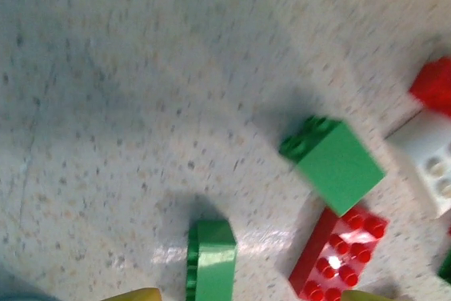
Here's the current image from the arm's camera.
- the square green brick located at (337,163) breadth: 3.2 centimetres
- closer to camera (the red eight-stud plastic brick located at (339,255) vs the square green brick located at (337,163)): The square green brick
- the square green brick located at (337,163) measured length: 5.0 centimetres
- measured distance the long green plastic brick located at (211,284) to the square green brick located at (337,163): 8.7 centimetres
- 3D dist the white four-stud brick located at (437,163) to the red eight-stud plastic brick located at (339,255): 7.5 centimetres
